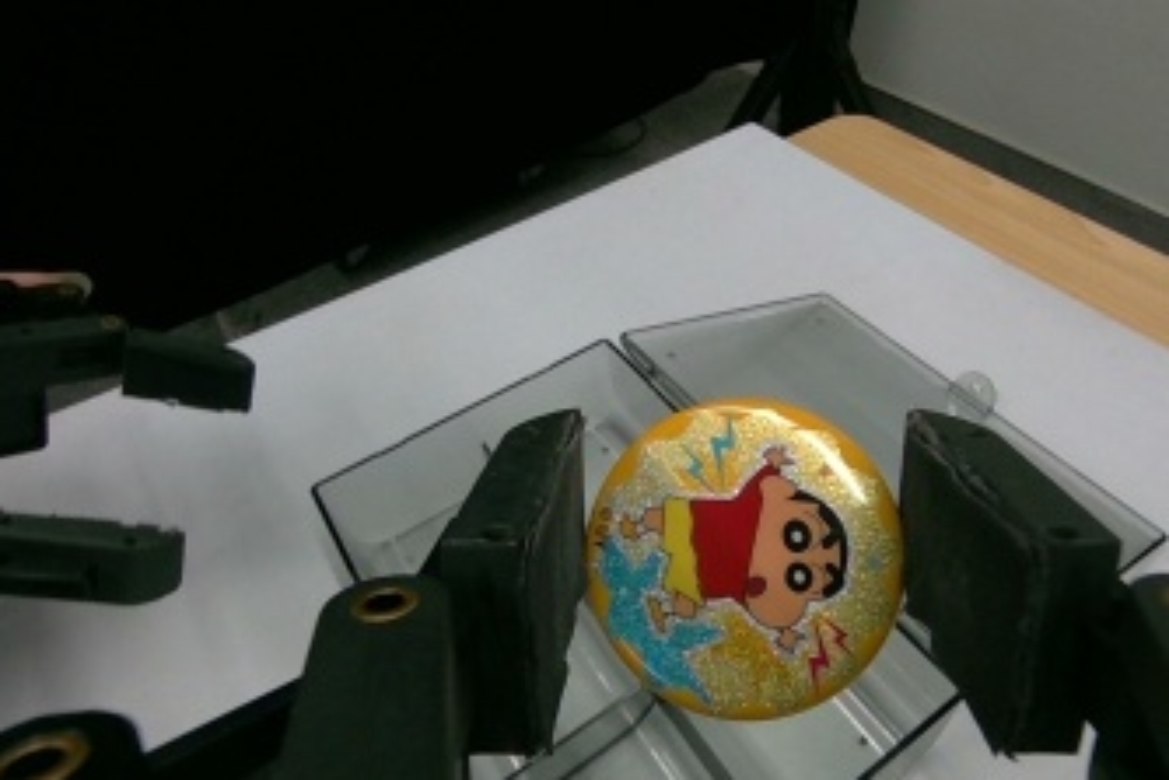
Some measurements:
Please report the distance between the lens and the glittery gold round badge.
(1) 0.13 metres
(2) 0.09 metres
(2) 0.09 metres
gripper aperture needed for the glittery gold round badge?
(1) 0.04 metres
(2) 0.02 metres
(1) 0.04 metres
